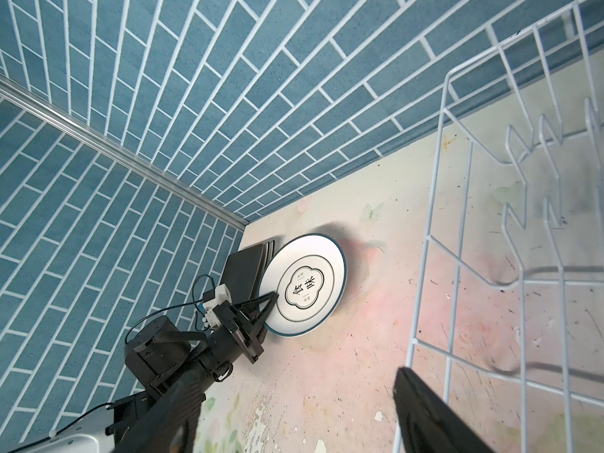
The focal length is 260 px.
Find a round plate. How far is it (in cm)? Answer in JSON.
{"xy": [306, 268], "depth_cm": 46.5}
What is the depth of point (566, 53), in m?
0.327
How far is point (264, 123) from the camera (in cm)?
53.9
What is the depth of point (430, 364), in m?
0.291
